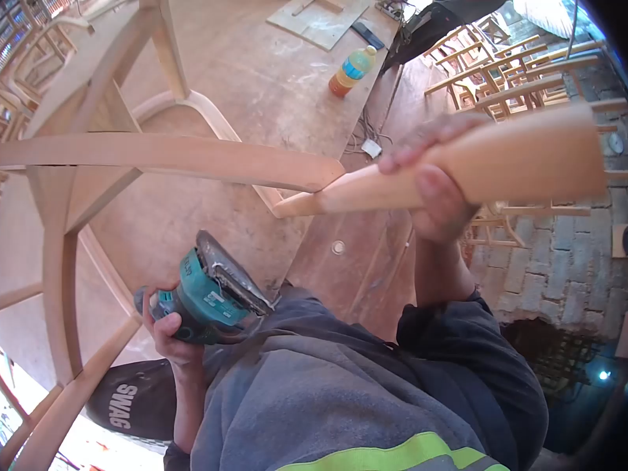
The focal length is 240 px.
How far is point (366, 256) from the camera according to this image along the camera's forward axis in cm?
164.5

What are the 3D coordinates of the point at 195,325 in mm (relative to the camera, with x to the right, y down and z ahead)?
(-147, 115, 261)

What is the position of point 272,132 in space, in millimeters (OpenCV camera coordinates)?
(-121, -313, 682)

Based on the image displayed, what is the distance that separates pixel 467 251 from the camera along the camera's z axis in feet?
6.85

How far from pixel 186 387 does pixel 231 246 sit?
1.419ft

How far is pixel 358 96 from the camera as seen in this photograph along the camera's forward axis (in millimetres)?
760

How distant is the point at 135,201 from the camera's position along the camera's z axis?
0.54 meters

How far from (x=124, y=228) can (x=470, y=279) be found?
0.81 metres

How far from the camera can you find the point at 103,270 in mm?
482

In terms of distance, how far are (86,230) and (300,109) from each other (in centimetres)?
76.8

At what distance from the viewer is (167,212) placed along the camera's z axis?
1.899 ft

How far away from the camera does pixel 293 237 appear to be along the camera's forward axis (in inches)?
27.98

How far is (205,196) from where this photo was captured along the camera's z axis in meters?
0.63

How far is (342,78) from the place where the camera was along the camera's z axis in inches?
25.63

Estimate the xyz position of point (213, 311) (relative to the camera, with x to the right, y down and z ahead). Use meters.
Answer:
(-0.119, 0.092, 0.261)
